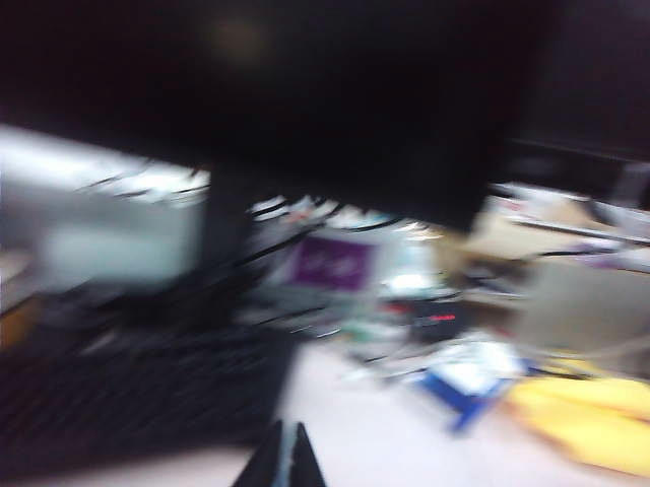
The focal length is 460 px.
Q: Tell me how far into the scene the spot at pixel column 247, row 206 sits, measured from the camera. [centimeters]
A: 52.6
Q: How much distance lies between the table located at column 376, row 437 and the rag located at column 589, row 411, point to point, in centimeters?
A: 26.0
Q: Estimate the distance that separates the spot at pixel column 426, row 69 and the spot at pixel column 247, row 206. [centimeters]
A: 26.1
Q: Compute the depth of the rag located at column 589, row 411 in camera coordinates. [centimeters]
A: 55.3
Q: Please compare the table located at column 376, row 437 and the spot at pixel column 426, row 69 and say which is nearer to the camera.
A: spot at pixel column 426, row 69
